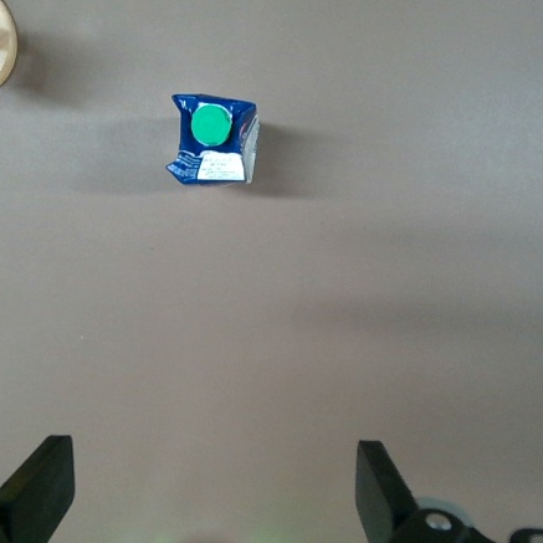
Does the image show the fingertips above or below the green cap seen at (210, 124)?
below
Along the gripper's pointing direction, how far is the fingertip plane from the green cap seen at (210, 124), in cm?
approx. 23.0 cm
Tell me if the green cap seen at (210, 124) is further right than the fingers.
nope
